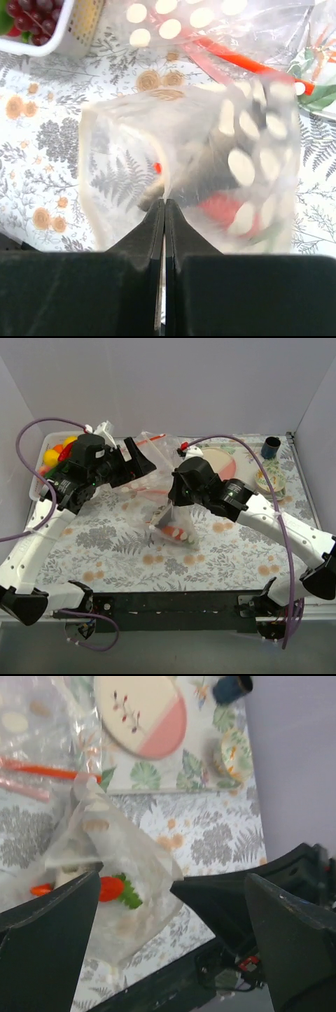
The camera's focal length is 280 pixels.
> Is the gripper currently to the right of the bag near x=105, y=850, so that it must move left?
yes
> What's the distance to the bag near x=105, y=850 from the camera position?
12.3 in
